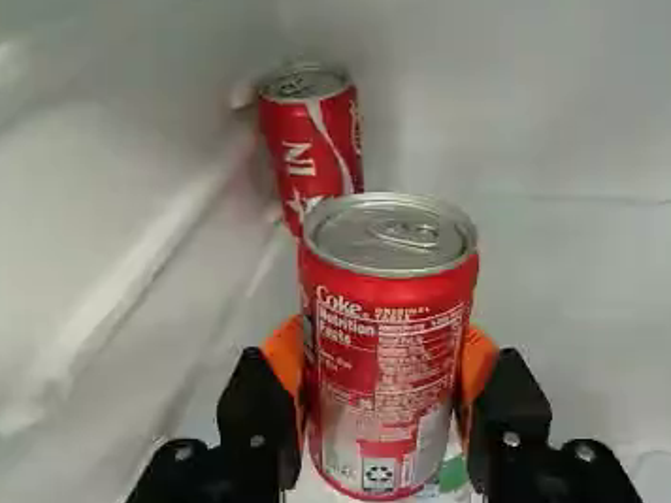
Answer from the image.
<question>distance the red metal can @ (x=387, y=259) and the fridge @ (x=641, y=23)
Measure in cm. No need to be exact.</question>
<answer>27 centimeters</answer>
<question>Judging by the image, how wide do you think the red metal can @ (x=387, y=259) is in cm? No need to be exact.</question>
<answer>5 centimeters</answer>
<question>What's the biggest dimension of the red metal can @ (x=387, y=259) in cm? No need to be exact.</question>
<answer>11 centimeters</answer>
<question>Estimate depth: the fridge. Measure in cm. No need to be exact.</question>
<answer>28 centimeters</answer>
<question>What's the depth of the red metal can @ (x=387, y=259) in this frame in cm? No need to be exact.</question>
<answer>13 centimeters</answer>
